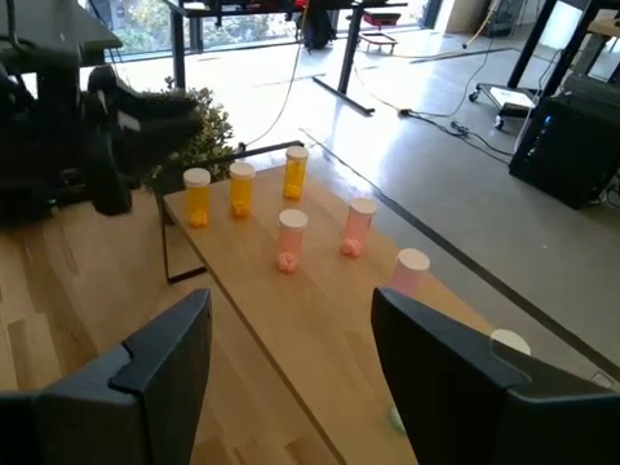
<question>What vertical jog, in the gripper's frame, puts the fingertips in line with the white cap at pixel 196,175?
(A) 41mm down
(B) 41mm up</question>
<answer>(A)</answer>
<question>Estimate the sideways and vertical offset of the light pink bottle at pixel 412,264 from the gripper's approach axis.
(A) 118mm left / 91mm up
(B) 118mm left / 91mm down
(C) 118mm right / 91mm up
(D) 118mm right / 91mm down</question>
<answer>(D)</answer>
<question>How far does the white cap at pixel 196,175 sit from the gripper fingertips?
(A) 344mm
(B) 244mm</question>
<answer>(A)</answer>
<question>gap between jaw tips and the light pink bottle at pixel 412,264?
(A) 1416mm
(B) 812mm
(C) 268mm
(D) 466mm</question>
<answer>(C)</answer>
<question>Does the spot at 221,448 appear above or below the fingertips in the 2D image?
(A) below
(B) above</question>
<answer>(A)</answer>
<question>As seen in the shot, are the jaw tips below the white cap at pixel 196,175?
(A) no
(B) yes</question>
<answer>(B)</answer>
